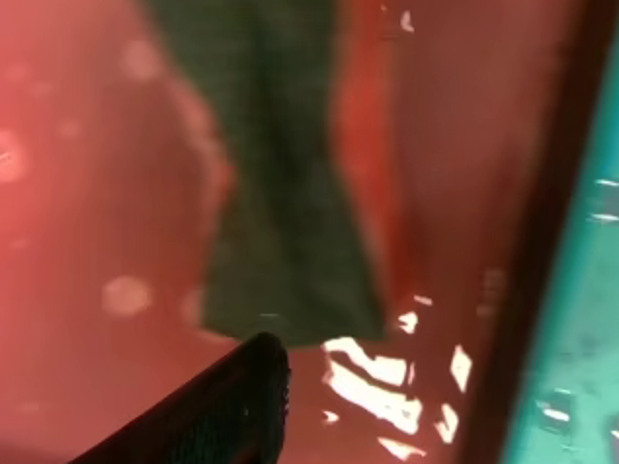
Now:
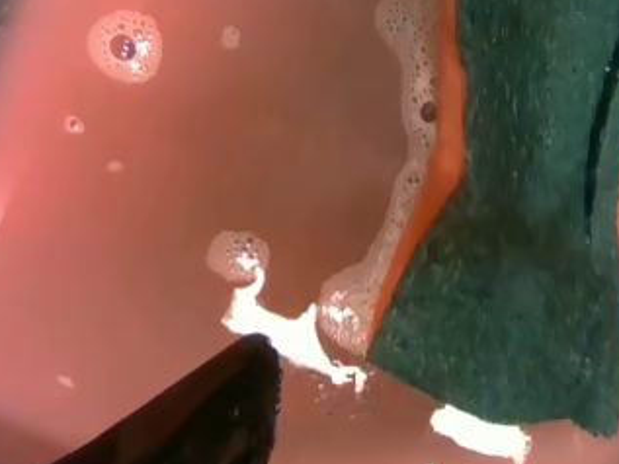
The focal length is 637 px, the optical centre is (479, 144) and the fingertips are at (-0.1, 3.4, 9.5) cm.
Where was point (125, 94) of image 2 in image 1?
[8, 190]
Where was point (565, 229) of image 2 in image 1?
[286, 196]
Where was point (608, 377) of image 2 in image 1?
[360, 296]
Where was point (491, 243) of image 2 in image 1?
[241, 220]
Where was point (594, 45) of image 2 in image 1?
[240, 60]
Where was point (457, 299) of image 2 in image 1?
[233, 267]
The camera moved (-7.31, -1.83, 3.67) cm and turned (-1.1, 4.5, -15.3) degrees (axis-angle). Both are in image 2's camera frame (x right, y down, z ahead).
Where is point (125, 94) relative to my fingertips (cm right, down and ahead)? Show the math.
Same point in image 1: (8, 190)
Lens distortion: small
Corrected for the turn = (8, 190) rotated by (1.1, -4.5, 15.3) degrees = (-68, 39)
Shift in x = -68 - 125 = -193 px
Pixels from centre = -68 - 479 = -547 px
Depth = (focal length · move right - pixels from centre · move ahead) / shift = (637 · (-7.31) - (-547) · 3.67) / (-193) = (-4656.47 - (-2007.49)) / (-193) = -2648.98 / (-193) = 13.7 cm
Right of the camera = (x - centre x) · depth / focal length = (125 - 479) · 13.7 / 637 = -7.6 cm
Down from the camera = (y - centre y) · depth / focal length = (94 - 144) · 13.7 / 637 = -1.1 cm
From the fingertips = (right, down, depth) - fingertips = (-7.6, -1.1, 13.7) - (-0.1, 3.4, 9.5) = (-7.5, -4.5, 4.2) cm
Is that point where the fingertips would close? no
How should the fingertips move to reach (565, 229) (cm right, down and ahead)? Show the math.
Same point in image 1: (286, 196)
Lens distortion: small
Corrected for the turn = (286, 196) rotated by (1.1, -4.5, 15.3) degrees = (225, 124)
Shift in x = 225 - 565 = -340 px
Pixels from centre = 225 - 479 = -254 px
Depth = (focal length · move right - pixels from centre · move ahead) / shift = (637 · (-7.31) - (-254) · 3.67) / (-340) = (-4656.47 - (-932.18)) / (-340) = -3724.29 / (-340) = 11.0 cm
Right of the camera = (x - centre x) · depth / focal length = (565 - 479) · 11.0 / 637 = 1.5 cm
Down from the camera = (y - centre y) · depth / focal length = (229 - 144) · 11.0 / 637 = 1.5 cm
From the fingertips = (right, down, depth) - fingertips = (1.5, 1.5, 11.0) - (-0.1, 3.4, 9.5) = (1.6, -1.9, 1.5) cm
Is that point where the fingertips would close? no
